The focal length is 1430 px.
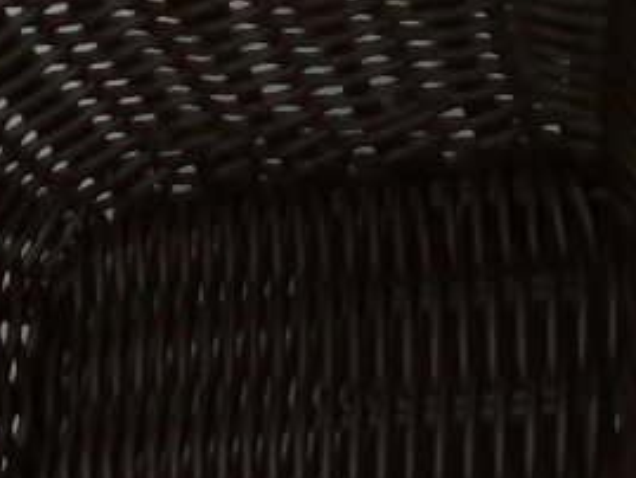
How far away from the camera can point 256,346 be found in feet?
1.02

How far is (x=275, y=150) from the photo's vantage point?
315mm

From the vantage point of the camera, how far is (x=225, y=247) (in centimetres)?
32.2

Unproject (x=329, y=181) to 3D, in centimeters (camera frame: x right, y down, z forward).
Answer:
(0.3, -1.3, 31.7)

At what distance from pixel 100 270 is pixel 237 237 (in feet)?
0.11

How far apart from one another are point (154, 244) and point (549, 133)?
95 millimetres

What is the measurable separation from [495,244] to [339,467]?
0.06 metres

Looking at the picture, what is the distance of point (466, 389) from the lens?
28.7cm

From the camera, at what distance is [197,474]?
0.993 ft

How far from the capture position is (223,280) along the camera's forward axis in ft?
1.05

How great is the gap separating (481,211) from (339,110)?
0.04 metres

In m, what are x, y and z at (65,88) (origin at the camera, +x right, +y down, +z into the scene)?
(-0.053, -0.031, 0.304)

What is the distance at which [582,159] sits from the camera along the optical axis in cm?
29.5

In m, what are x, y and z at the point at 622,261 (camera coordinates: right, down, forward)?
(0.060, 0.004, 0.281)

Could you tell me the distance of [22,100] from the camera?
303 mm

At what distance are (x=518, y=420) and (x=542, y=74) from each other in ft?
0.22

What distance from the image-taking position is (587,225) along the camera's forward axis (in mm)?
292

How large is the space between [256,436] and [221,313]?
31 mm
